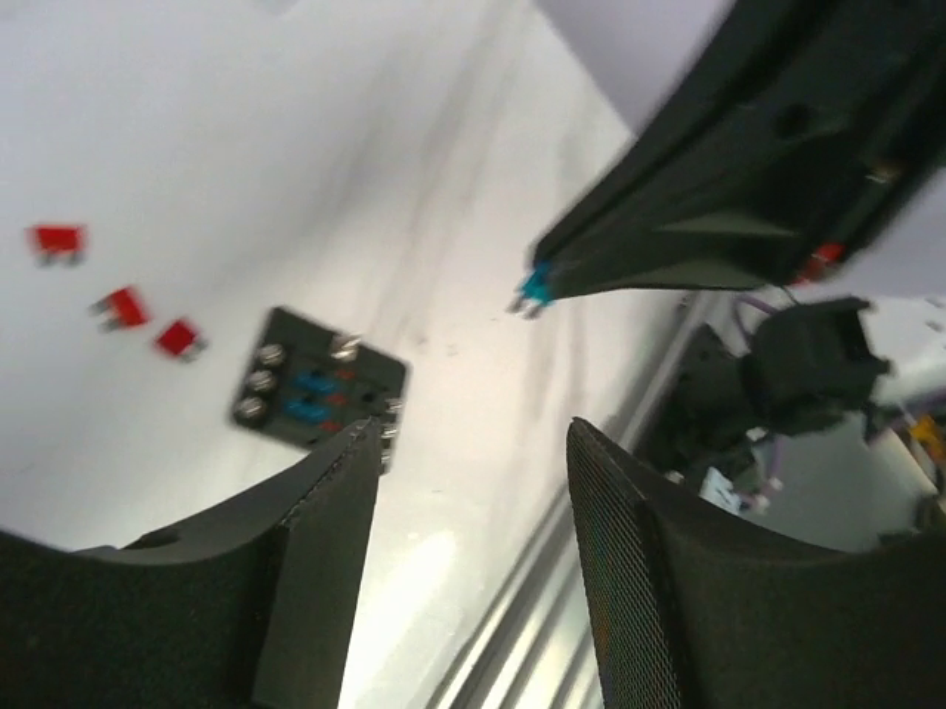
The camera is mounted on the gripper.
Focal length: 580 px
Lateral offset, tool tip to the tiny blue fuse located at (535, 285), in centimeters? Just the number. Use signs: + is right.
2.7
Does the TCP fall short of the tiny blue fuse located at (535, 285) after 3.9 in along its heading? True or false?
false
